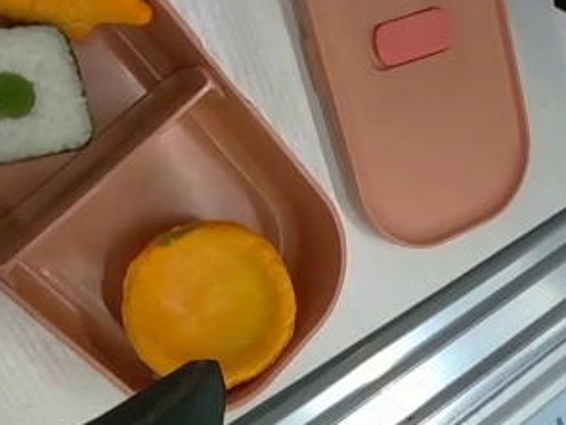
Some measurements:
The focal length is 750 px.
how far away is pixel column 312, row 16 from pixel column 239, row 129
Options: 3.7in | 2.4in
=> 2.4in
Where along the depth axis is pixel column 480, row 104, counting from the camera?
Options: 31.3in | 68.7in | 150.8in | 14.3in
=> 14.3in
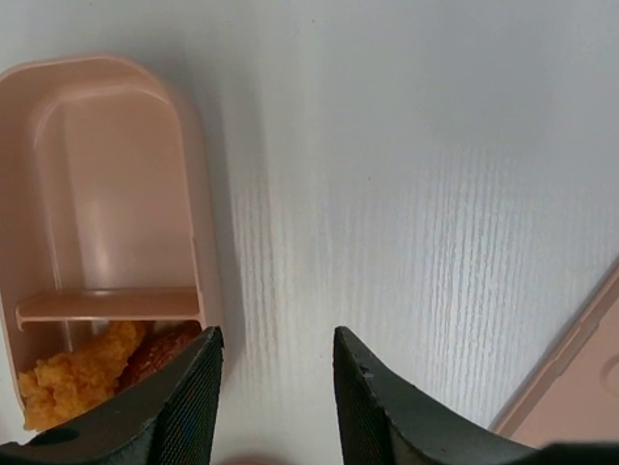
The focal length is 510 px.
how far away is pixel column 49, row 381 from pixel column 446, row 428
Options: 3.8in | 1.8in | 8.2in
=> 8.2in
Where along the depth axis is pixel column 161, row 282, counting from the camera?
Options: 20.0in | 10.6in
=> 10.6in
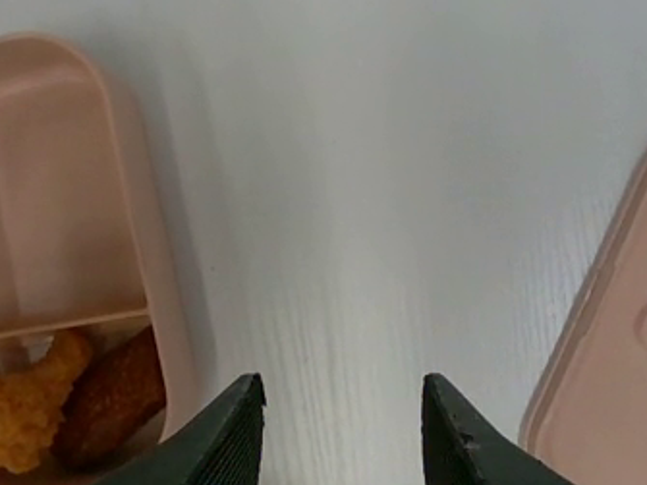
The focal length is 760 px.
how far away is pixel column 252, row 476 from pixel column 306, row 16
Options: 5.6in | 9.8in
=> 9.8in
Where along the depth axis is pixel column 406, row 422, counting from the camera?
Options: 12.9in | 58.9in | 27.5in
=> 12.9in
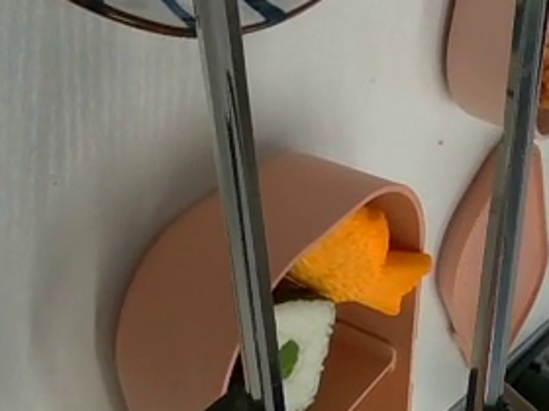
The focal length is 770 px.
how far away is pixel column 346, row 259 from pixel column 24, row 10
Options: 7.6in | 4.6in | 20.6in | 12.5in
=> 4.6in
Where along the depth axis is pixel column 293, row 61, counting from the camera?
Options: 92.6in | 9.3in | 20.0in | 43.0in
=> 9.3in
